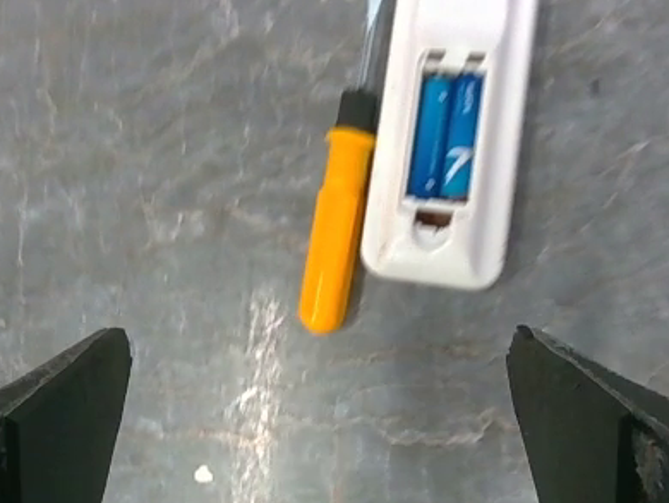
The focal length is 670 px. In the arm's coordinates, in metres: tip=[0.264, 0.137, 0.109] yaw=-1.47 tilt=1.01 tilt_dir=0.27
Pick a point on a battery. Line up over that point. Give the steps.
Battery: pixel (469, 84)
Spot straight below the gripper: (390, 340)
Offset right in the picture ≈ 0.032 m
Offset up in the picture ≈ 0.086 m
Picture right, in the arm's axes = (cos(yaw), sin(yaw)) = (cos(-1.47), sin(-1.47)) = (0.101, -0.995)
Picture up, in the arm's axes = (-sin(yaw), cos(yaw)) = (0.995, 0.101)
Move = offset right · picture right + offset up · picture up = 0.032 · (0.101, -0.995) + 0.086 · (0.995, 0.101) = (0.089, -0.023) m
Goal = tip + move = (0.264, 0.137) + (0.089, -0.023) = (0.353, 0.114) m
Length of the move = √(0.089² + (-0.023)²) = 0.092 m
Lined up to begin with (within 0.02 m)? 0.092 ≥ 0.02, so no
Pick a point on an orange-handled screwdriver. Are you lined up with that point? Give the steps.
Orange-handled screwdriver: pixel (342, 196)
Spot straight below the gripper: (390, 340)
Offset right in the picture ≈ -0.014 m
Offset up in the picture ≈ 0.052 m
Picture right, in the arm's axes = (cos(yaw), sin(yaw)) = (cos(-1.47), sin(-1.47)) = (0.101, -0.995)
Picture up, in the arm's axes = (-sin(yaw), cos(yaw)) = (0.995, 0.101)
Move = offset right · picture right + offset up · picture up = -0.014 · (0.101, -0.995) + 0.052 · (0.995, 0.101) = (0.050, 0.019) m
Goal = tip + move = (0.264, 0.137) + (0.050, 0.019) = (0.314, 0.156) m
Length of the move = √(0.050² + 0.019²) = 0.053 m
Lined up (within 0.02 m)? 0.053 ≥ 0.02, so no
